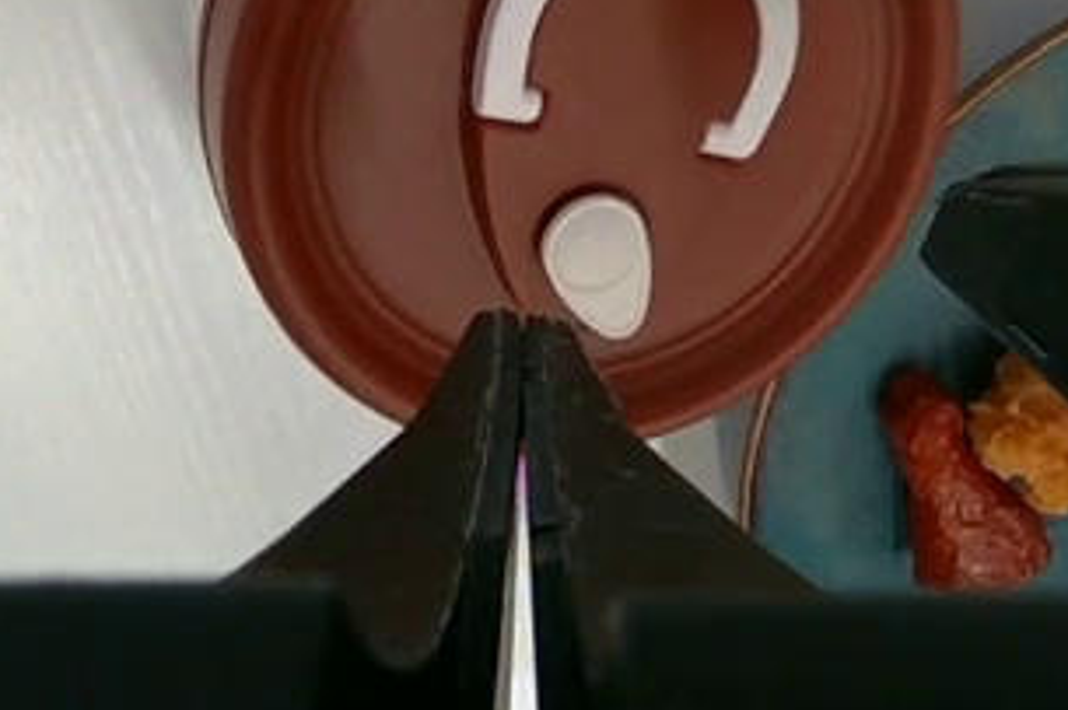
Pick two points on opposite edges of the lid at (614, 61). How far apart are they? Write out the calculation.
Physical size ≈ 11.1 cm
Edges: (206, 33), (950, 84)
Size in the image = √((950 − 206)² + (84 − 33)²) = 746 px
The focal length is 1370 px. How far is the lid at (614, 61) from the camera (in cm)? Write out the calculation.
Depth = focal length × physical size ÷ size in the image = 1370 × 11.1 ÷ 746 = 20.4 cm
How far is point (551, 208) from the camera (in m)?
0.197
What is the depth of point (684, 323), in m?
0.215
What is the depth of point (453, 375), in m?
0.124
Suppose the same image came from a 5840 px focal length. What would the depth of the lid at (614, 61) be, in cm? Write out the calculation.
Depth = focal length × physical size ÷ size in the image = 5840 × 11.1 ÷ 746 = 86.9 cm
